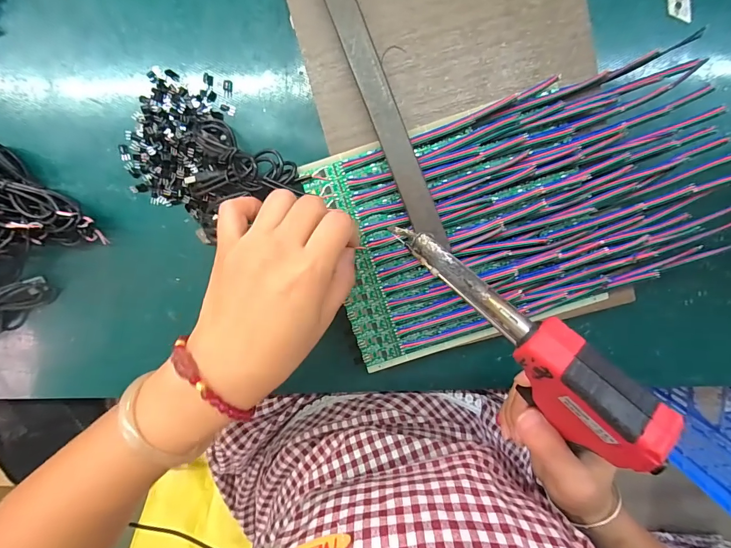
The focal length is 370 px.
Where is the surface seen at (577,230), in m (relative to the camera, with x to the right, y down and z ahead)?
(0.157, -0.032, 0.264)

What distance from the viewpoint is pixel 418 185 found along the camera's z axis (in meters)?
0.252

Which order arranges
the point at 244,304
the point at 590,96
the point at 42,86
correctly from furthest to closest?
1. the point at 42,86
2. the point at 590,96
3. the point at 244,304

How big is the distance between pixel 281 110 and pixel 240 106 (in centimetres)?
3.2

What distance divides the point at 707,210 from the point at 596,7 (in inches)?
6.77

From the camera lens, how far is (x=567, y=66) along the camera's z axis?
255 millimetres

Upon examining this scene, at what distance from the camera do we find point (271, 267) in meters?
0.207

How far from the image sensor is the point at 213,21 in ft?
0.951

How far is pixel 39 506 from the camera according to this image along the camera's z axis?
0.755 feet

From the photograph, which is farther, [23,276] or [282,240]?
[23,276]

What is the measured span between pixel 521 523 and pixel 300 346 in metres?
0.172

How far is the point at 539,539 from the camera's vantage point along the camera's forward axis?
0.210 meters

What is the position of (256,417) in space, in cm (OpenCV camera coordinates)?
(-11.7, 15.8, 40.9)

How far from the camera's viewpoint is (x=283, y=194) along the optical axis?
0.771 feet

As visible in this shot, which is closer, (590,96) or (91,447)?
(91,447)

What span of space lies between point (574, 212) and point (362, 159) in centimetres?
16.0

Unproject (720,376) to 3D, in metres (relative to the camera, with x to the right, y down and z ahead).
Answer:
(0.322, 0.093, 0.316)

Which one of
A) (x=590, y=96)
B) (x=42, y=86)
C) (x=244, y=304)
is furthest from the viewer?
(x=42, y=86)

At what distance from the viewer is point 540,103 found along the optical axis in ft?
0.833

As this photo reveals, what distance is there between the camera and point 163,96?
0.296 meters

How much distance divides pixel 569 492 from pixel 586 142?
231 mm
